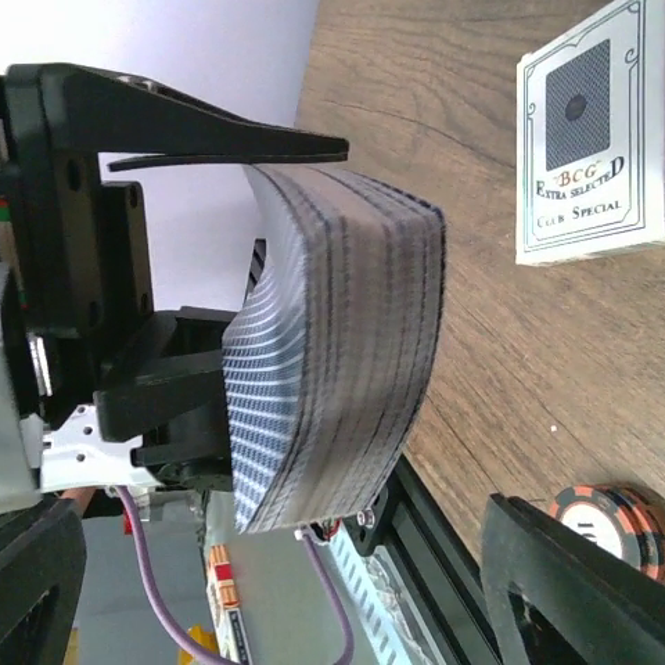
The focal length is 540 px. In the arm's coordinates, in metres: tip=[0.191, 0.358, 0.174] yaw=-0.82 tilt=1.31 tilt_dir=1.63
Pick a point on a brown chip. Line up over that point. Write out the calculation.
Brown chip: pixel (615, 534)
Going straight down, the gripper lands: right of the image
Error right in the image: about -0.058 m
Error up in the image: about -0.014 m
Image right, in the arm's axes = (cos(yaw), sin(yaw)) = (cos(-0.82), sin(-0.82)) = (0.682, -0.731)
Image up, in the arm's axes = (-sin(yaw), cos(yaw)) = (0.731, 0.682)
Move = error right * image right + error up * image up = -0.058 * (0.682, -0.731) + (-0.014) * (0.731, 0.682) = (-0.050, 0.033) m
Target = tip + move = (0.191, 0.358) + (-0.050, 0.033) = (0.141, 0.391) m
Distance to move = sqrt((-0.050)^2 + 0.033^2) = 0.060 m
Lined up to begin with (within 0.02 m)? 0.060 >= 0.02, so no
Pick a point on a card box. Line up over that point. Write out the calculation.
Card box: pixel (601, 130)
Going straight down, the gripper lands: right of the image
Error right in the image: about -0.030 m
Error up in the image: about 0.128 m
Image right, in the arm's axes = (cos(yaw), sin(yaw)) = (cos(-0.82), sin(-0.82)) = (0.682, -0.731)
Image up, in the arm's axes = (-sin(yaw), cos(yaw)) = (0.731, 0.682)
Move = error right * image right + error up * image up = -0.030 * (0.682, -0.731) + 0.128 * (0.731, 0.682) = (0.073, 0.109) m
Target = tip + move = (0.191, 0.358) + (0.073, 0.109) = (0.264, 0.467) m
Distance to move = sqrt(0.073^2 + 0.109^2) = 0.131 m
Lined up to begin with (within 0.02 m)? 0.131 >= 0.02, so no
